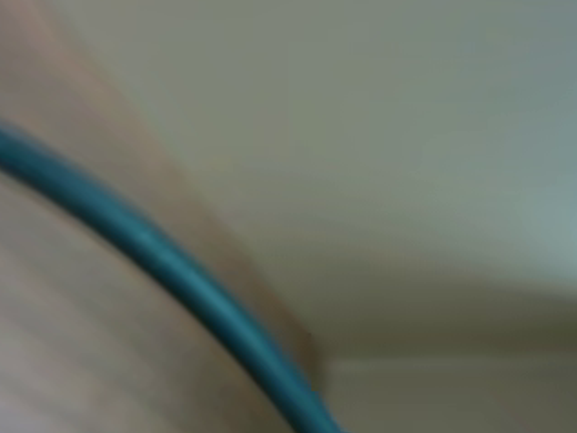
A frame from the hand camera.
Operator: What depth would a depth sensor at the camera report for the spot at (557, 241)? No need to be exact.
Robot: 31 in
Operator: At what distance from the camera does the spot at (383, 46) appear? No need to be exact.
Robot: 23 in
Operator: Along the viewing direction, how far away is the spot at (394, 2)? No need to be exact.
Robot: 22 in
